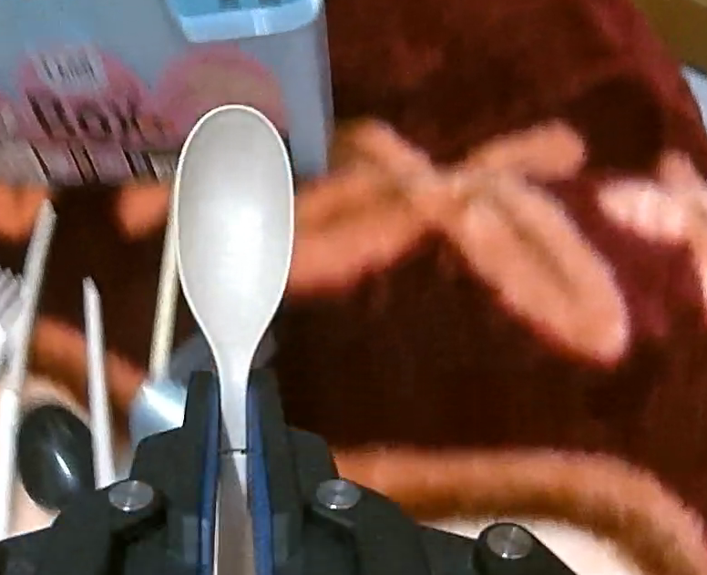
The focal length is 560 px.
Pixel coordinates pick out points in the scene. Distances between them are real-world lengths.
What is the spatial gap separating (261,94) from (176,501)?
16.1 centimetres

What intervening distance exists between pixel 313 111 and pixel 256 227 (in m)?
0.110

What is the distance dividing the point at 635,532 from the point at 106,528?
14.2 cm

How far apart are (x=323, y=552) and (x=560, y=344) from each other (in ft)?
0.406

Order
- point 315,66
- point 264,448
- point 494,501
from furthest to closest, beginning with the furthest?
point 315,66, point 494,501, point 264,448

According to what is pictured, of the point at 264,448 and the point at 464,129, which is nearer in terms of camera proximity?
the point at 264,448

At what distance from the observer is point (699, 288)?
0.594ft

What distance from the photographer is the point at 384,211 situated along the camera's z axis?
8.19 inches

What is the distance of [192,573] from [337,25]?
0.287 metres

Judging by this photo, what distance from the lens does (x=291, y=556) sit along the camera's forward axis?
0.071 metres

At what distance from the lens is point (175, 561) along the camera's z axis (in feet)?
0.221

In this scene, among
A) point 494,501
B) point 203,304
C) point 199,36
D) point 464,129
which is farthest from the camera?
point 464,129

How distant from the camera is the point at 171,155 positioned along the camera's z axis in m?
0.222

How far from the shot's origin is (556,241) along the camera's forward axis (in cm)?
19.5

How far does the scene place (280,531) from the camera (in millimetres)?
75

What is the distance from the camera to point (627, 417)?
15.7 cm

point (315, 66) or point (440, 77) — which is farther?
point (440, 77)

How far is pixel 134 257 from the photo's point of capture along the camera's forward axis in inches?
7.95

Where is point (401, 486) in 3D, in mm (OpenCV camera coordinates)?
(15, 56, 151)

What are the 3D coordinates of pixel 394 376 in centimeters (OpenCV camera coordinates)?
(1.3, 2.7, 17.1)

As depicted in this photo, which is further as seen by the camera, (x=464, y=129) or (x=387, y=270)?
(x=464, y=129)

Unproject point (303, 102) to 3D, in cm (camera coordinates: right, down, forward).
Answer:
(-1.8, -7.2, 21.0)

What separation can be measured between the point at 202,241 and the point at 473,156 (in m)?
0.162
